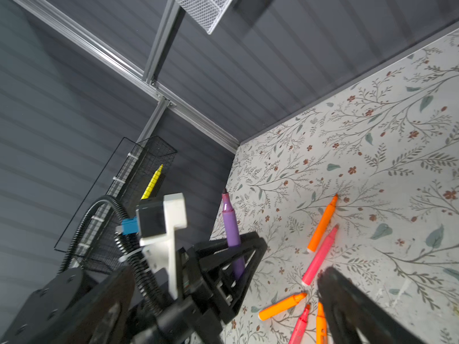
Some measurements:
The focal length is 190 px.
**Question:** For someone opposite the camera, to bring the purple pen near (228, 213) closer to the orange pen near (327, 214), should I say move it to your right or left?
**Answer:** Left.

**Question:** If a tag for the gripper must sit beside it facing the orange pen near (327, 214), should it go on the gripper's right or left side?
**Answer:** Right.

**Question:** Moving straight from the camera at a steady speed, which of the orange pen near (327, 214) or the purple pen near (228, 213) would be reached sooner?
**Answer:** The purple pen.

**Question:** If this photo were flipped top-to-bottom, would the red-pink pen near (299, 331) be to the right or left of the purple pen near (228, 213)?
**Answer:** Right.

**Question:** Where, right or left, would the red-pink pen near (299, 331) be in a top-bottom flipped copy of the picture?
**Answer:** Right.

